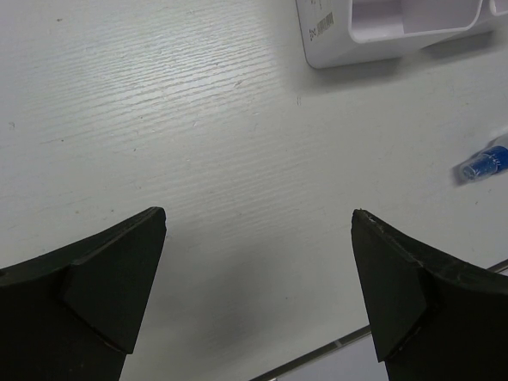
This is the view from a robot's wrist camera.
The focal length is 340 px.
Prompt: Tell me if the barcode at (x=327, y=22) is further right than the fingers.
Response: Yes.

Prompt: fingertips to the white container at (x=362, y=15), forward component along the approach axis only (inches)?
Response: It's 7.6 in.

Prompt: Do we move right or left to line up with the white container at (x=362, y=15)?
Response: From what I can see, right.

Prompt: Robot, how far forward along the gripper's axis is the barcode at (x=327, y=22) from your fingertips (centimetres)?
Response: The barcode at (x=327, y=22) is 13.0 cm ahead.

